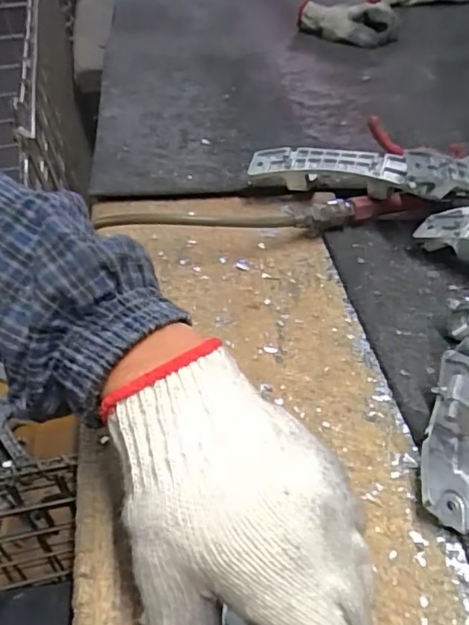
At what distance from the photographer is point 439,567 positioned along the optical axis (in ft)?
0.93

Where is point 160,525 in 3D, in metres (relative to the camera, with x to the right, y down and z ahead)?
(-0.029, 0.082, 0.219)

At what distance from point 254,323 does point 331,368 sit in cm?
6.9

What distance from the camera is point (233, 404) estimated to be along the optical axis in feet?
0.80

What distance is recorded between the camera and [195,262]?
47.2cm

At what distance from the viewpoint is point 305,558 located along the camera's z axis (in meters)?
0.20

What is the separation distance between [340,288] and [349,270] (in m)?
0.02

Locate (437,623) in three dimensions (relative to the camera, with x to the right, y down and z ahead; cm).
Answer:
(9.6, 14.6, 26.6)

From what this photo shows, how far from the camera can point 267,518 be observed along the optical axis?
0.21 metres

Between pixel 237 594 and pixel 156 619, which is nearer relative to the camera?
pixel 237 594

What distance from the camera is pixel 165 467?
8.91 inches

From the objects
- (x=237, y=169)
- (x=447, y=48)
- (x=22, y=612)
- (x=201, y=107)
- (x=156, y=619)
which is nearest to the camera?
(x=156, y=619)

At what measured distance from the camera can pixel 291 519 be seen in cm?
20.7

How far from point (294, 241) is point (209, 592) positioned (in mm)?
332

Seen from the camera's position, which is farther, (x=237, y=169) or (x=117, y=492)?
(x=237, y=169)

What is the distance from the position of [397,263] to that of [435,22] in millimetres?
644

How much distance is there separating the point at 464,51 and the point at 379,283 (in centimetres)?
53.7

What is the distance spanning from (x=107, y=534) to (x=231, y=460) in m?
0.12

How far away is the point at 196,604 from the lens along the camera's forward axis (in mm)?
221

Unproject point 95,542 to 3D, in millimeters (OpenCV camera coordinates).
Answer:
(-73, 120, 297)

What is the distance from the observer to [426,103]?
0.71m

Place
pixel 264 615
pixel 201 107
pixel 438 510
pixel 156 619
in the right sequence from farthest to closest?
pixel 201 107 → pixel 438 510 → pixel 156 619 → pixel 264 615

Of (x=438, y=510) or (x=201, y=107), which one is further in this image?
(x=201, y=107)
